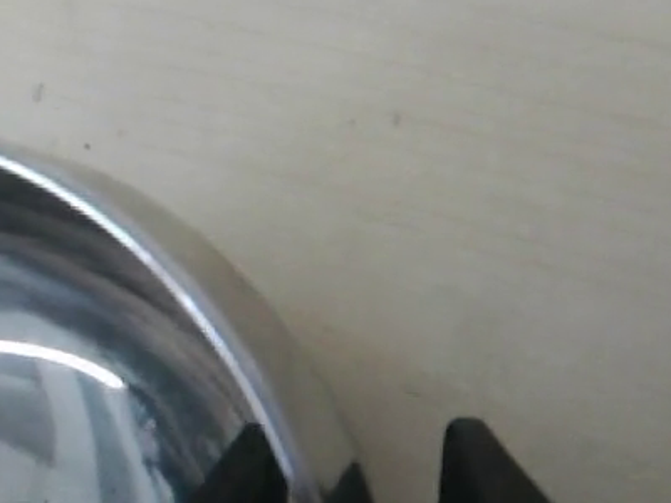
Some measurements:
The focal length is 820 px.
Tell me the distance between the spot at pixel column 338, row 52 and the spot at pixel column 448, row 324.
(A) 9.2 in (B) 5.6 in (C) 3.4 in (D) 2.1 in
D
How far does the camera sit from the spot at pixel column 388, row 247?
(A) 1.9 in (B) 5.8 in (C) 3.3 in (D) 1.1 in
B
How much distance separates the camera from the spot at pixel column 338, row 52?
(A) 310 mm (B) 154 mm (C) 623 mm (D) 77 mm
B
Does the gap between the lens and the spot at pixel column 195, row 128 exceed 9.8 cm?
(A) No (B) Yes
B
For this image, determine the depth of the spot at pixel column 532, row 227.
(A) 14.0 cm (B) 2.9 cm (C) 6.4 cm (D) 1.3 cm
A
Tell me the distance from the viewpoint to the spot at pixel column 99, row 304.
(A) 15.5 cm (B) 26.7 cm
A
